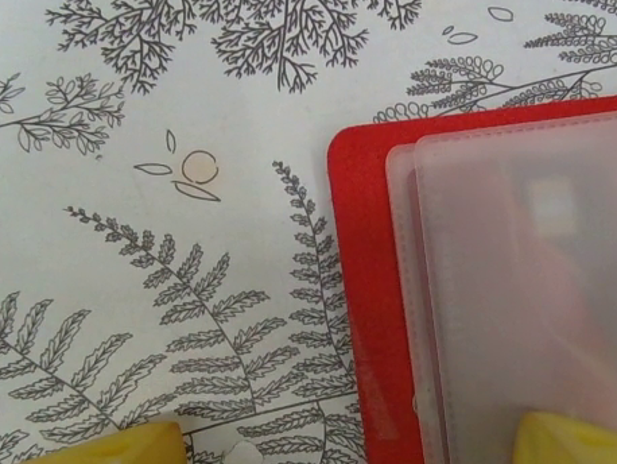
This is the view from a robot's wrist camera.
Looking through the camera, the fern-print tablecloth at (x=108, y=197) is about 111 mm away.
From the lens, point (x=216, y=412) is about 101 mm away.
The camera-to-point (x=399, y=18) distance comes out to 113 mm.
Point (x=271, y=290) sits 104 mm from the camera.
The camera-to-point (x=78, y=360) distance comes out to 105 mm.
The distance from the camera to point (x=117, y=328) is 105 mm.
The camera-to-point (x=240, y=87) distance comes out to 113 mm.
